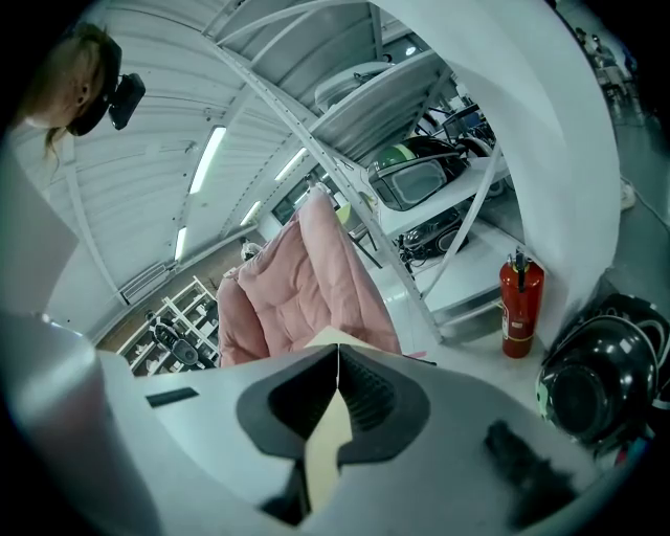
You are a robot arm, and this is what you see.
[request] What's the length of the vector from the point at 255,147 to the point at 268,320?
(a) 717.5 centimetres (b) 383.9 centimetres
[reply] (b) 383.9 centimetres
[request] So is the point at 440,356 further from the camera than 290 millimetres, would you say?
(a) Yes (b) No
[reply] (a) Yes
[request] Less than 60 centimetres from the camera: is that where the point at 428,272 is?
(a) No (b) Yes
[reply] (a) No
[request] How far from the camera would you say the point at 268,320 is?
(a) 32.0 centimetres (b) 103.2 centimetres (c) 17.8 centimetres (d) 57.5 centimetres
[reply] (d) 57.5 centimetres
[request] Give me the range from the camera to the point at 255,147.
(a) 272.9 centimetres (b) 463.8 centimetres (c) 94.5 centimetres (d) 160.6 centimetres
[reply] (a) 272.9 centimetres
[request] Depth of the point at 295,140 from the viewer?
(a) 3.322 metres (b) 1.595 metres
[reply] (a) 3.322 metres
